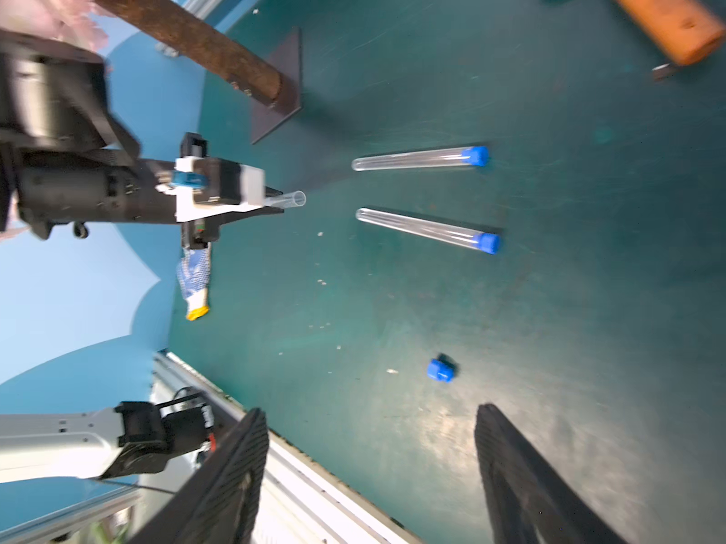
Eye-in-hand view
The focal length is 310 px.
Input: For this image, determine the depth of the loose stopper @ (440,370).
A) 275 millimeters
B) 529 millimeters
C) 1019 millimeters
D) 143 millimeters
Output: A
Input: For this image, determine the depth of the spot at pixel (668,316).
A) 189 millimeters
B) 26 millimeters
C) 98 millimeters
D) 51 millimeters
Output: A
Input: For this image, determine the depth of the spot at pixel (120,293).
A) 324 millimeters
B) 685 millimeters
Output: B
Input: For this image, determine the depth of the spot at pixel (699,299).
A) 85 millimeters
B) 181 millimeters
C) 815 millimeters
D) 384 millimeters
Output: B
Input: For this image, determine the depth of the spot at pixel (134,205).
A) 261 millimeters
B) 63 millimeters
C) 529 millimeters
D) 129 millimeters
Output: A
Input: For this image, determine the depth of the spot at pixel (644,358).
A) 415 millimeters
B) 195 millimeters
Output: B
